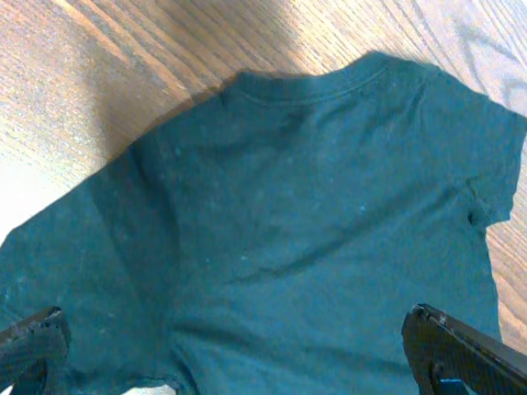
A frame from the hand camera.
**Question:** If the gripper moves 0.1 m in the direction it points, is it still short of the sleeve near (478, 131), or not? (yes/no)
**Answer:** yes

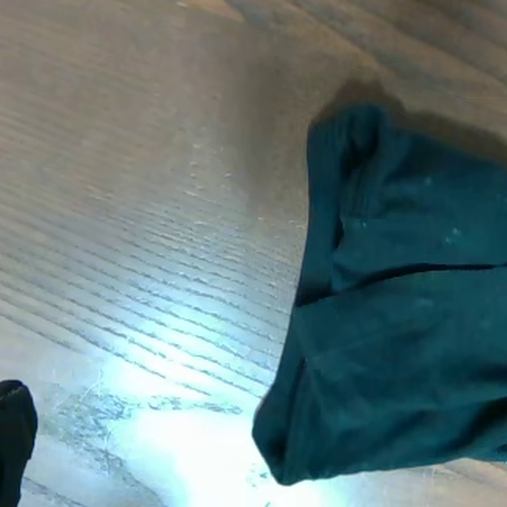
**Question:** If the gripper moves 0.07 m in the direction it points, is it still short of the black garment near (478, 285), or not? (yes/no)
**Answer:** yes

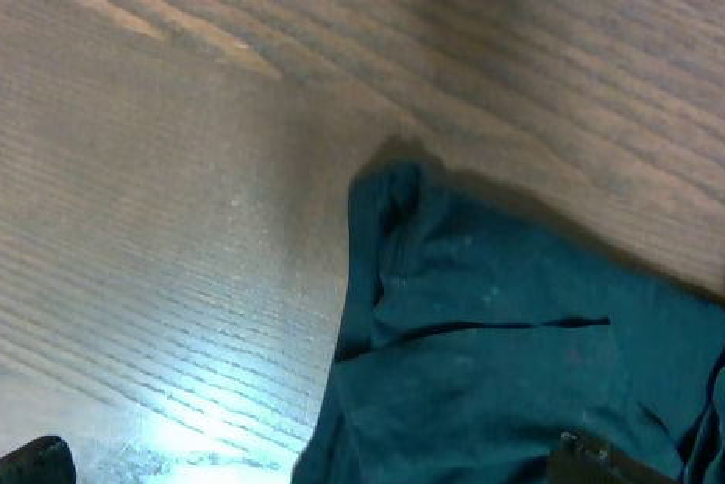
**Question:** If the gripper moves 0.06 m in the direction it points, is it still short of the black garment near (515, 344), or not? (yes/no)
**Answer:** yes

